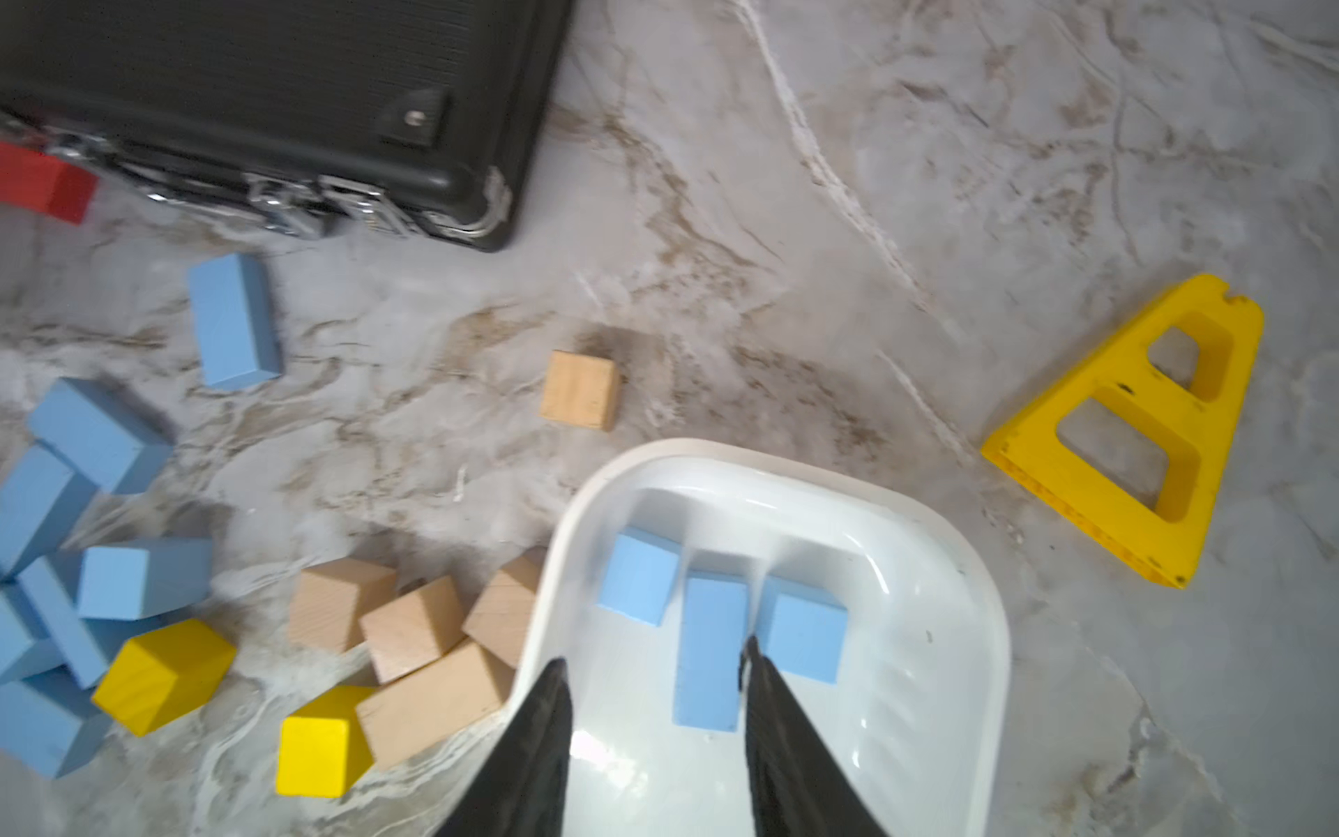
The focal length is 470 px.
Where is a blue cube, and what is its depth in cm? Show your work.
Pixel: (230, 294)
Edge pixels: (221, 258), (245, 387)
Span in pixels = √((245 - 221)² + (387 - 258)²) = 131 px
Physical span ≈ 6.3 cm
Depth = focal length × physical span / span in pixels = 470 × 6.3 / 131 = 22.6 cm
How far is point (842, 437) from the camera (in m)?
0.23
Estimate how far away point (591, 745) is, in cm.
21.9
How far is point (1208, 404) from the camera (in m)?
0.21
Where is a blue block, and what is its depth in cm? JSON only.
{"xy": [713, 635], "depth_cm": 20.6}
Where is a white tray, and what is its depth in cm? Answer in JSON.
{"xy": [909, 719], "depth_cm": 19.4}
